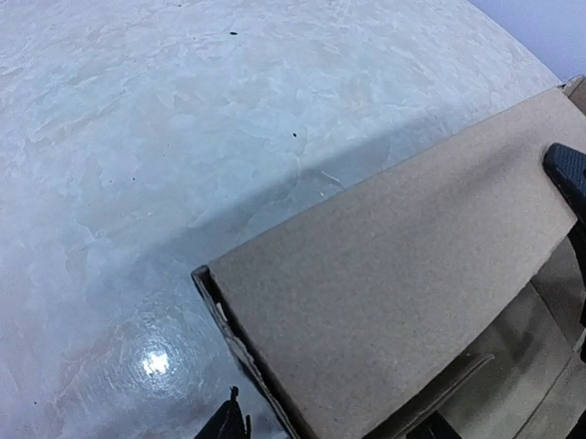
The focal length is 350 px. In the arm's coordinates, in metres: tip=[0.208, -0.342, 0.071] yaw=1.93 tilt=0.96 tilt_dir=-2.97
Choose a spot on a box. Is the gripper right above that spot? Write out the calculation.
Box: pixel (349, 309)
Where the gripper would land: (324, 414)
Gap right in the image ≈ -0.002 m
Gap up in the image ≈ 0.024 m
Image right, in the arm's axes = (cos(yaw), sin(yaw)) = (cos(1.93), sin(1.93)) = (-0.352, 0.936)
Image up, in the arm's axes = (-sin(yaw), cos(yaw)) = (-0.936, -0.352)
Move = gap right × image right + gap up × image up = -0.002 × (-0.352, 0.936) + 0.024 × (-0.936, -0.352) = (-0.022, -0.010) m
Goal = tip + move = (0.208, -0.342) + (-0.022, -0.010) = (0.186, -0.352) m
Length of the move = √((-0.022)² + (-0.010)²) = 0.024 m
Lined up (within 0.02 m)? 0.024 ≥ 0.02, so no
